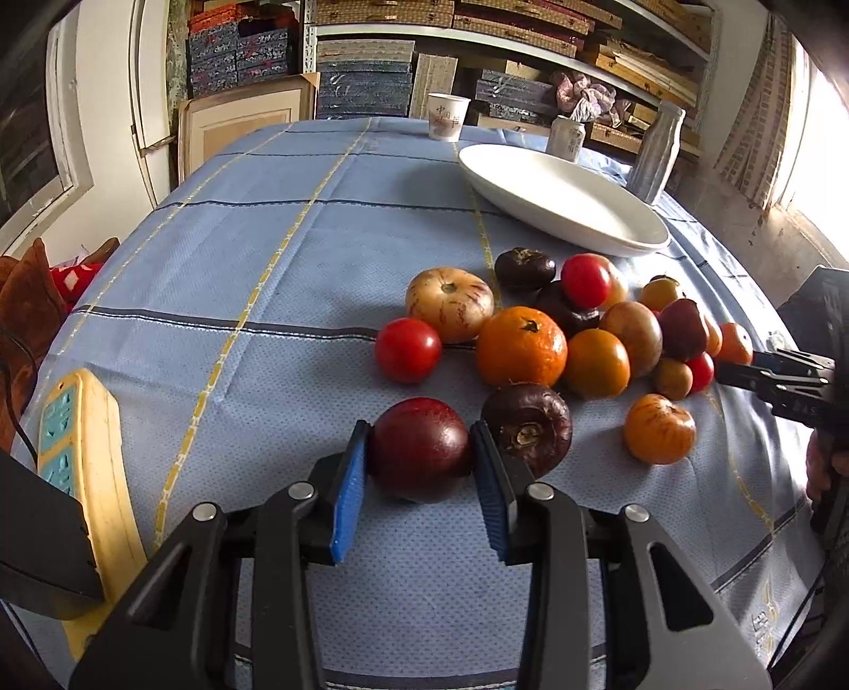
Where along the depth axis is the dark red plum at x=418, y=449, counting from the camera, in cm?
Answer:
9.9 centimetres
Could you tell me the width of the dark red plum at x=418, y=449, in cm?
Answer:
3.4 centimetres
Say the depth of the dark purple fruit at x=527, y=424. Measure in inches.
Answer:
4.8 inches
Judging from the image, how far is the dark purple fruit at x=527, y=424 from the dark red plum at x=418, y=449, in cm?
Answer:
4.8 centimetres
